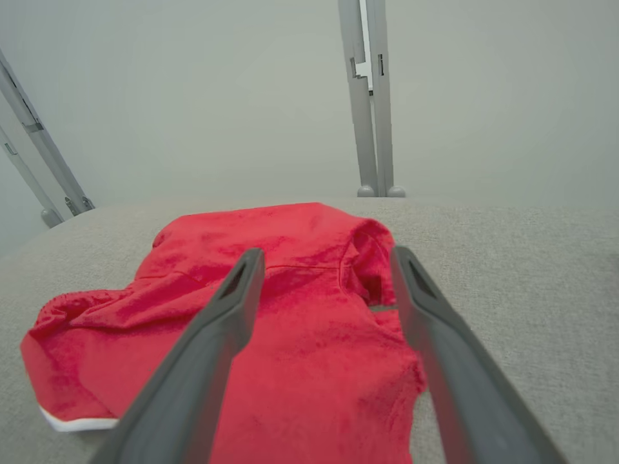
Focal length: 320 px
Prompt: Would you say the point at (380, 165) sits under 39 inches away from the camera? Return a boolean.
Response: True

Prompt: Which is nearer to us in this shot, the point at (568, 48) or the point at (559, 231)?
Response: The point at (559, 231)

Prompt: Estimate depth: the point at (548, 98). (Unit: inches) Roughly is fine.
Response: Approx. 20 inches

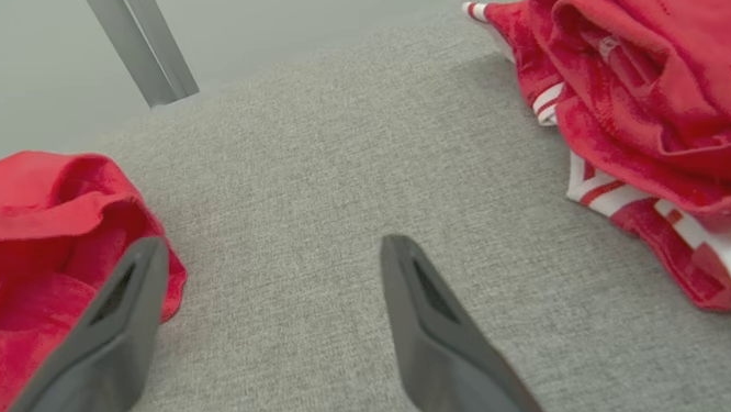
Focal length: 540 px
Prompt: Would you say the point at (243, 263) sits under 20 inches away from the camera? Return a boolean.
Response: True

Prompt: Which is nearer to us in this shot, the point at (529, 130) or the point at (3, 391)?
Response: The point at (3, 391)

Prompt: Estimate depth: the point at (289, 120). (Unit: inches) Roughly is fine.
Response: Approx. 12 inches

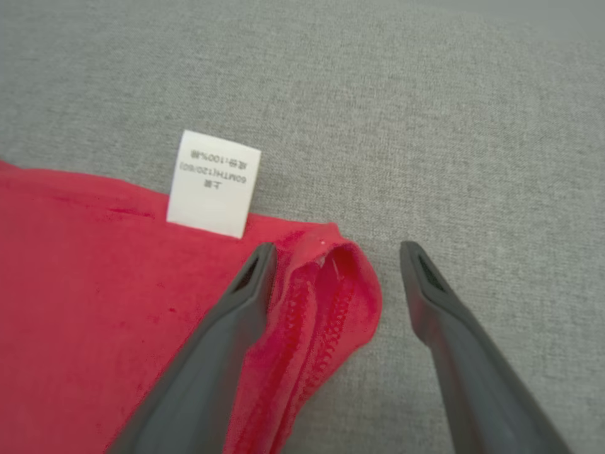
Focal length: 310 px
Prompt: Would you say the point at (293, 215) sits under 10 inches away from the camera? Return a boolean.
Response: True

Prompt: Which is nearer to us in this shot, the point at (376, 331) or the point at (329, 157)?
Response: The point at (376, 331)

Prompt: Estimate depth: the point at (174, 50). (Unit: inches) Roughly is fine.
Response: Approx. 6 inches

